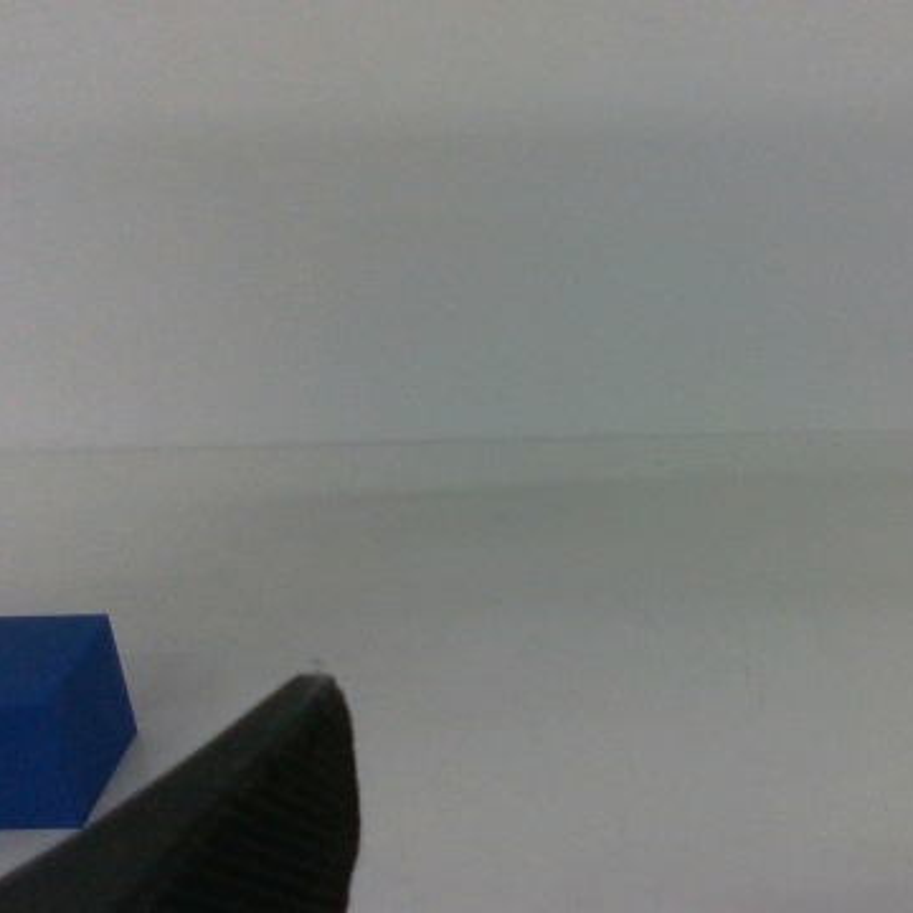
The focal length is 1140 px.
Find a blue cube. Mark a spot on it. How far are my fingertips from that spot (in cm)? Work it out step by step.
Where the fingertips would meet: at (698, 771), depth ~ 11.9 cm
Blue cube: at (11, 708), depth ~ 35.1 cm
Forward = object depth - fingertip depth = 35.1 - 11.9 = 23.2 cm
Right of the fingertips ~ -19.5 cm
Down from the fingertips ~ 4.3 cm
Total distance = sqrt(forward**2 + right**2 + down**2) = sqrt(23.2**2 + (-19.5)**2 + 4.3**2) = 30.6 cm
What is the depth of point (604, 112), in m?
0.59
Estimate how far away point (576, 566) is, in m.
0.53
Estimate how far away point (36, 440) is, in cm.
65.7
